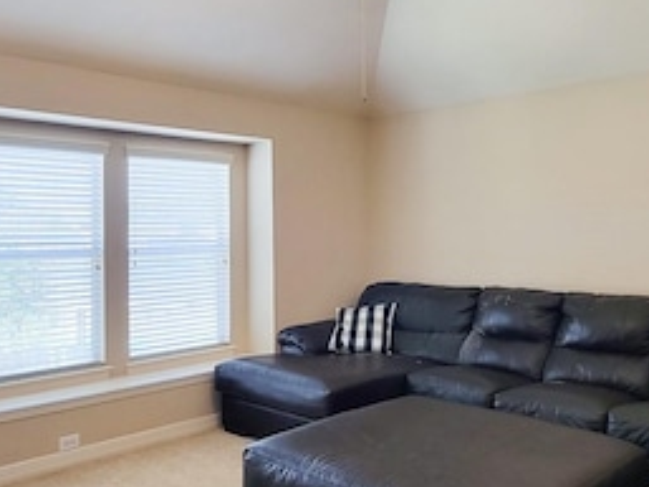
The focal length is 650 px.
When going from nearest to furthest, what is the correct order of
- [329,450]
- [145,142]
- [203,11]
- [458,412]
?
1. [329,450]
2. [458,412]
3. [203,11]
4. [145,142]

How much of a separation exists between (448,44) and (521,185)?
114 centimetres

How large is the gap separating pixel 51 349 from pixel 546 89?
12.4ft

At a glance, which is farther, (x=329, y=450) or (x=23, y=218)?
(x=23, y=218)

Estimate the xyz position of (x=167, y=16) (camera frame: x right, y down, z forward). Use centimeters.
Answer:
(-91, -130, 370)

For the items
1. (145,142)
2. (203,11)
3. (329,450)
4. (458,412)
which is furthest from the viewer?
(145,142)

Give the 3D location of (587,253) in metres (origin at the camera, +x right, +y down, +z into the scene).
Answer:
(1.75, 0.07, 4.55)

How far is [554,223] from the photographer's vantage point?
4.70m

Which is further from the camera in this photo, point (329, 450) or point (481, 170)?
point (481, 170)

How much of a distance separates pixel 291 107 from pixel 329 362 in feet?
6.59

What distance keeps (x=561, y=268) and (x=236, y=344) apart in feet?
8.12

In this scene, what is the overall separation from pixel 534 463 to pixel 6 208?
3.16 meters

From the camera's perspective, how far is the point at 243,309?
17.0ft

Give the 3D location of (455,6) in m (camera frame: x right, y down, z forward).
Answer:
(0.82, -1.53, 4.29)

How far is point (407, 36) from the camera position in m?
4.68

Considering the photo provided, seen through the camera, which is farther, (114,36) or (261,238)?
(261,238)

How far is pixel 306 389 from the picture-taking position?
12.7ft

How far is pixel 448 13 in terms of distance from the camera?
4365 mm

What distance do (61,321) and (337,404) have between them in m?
1.83

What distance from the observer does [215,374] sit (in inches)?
173

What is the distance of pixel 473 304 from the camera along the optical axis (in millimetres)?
4758

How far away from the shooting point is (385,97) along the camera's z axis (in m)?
5.35

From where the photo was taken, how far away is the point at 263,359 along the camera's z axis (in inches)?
172
